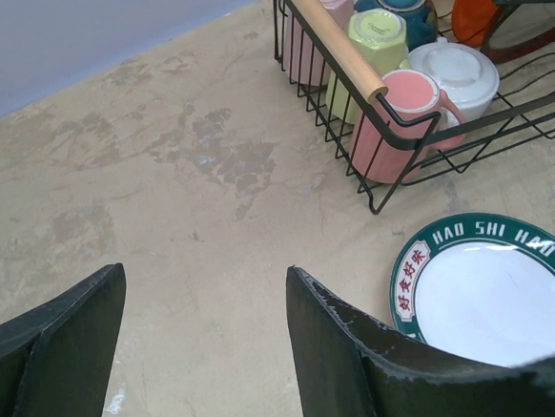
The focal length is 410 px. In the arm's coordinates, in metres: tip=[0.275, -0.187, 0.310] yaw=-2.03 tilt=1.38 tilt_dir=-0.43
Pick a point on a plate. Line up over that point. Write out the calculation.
Plate: at (503, 299)
Going straight down, the gripper lands at: (254, 385)
Gap right in the image ≈ 0.250 m
Gap up in the image ≈ 0.072 m
Image right, in the arm's axes = (cos(yaw), sin(yaw)) = (cos(-2.03), sin(-2.03)) = (-0.443, -0.896)
Image up, in the arm's axes = (-sin(yaw), cos(yaw)) = (0.896, -0.443)
Move = gap right × image right + gap up × image up = 0.250 × (-0.443, -0.896) + 0.072 × (0.896, -0.443) = (-0.046, -0.256) m
Goal = tip + move = (0.275, -0.187) + (-0.046, -0.256) = (0.229, -0.443) m
Length of the move = √((-0.046)² + (-0.256)²) = 0.260 m
Lined up before the move (within 0.02 m)? 0.260 ≥ 0.02, so no
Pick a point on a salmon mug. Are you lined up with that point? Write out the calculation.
Salmon mug: at (417, 97)
Going straight down, the gripper lands at: (254, 385)
Gap right in the image ≈ 0.171 m
Gap up in the image ≈ 0.231 m
Image right, in the arm's axes = (cos(yaw), sin(yaw)) = (cos(-2.03), sin(-2.03)) = (-0.443, -0.896)
Image up, in the arm's axes = (-sin(yaw), cos(yaw)) = (0.896, -0.443)
Move = gap right × image right + gap up × image up = 0.171 × (-0.443, -0.896) + 0.231 × (0.896, -0.443) = (0.131, -0.256) m
Goal = tip + move = (0.275, -0.187) + (0.131, -0.256) = (0.406, -0.443) m
Length of the move = √(0.131² + (-0.256)²) = 0.288 m
Lined up (within 0.02 m)? 0.288 ≥ 0.02, so no
